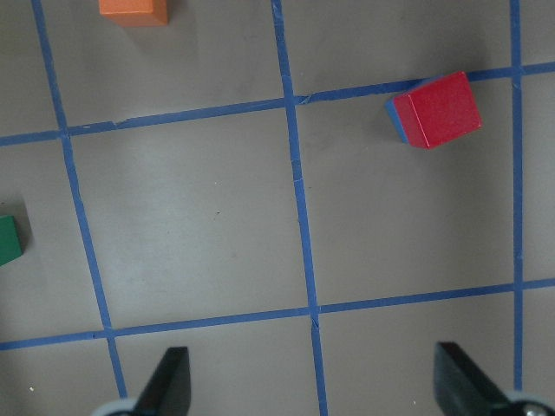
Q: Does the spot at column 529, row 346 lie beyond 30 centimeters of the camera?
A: Yes
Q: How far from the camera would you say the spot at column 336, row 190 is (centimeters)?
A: 44.7 centimeters
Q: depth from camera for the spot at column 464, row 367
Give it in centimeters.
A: 12.4 centimeters
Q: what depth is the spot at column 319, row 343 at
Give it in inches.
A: 19.1 inches
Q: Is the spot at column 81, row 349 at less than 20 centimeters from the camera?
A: No
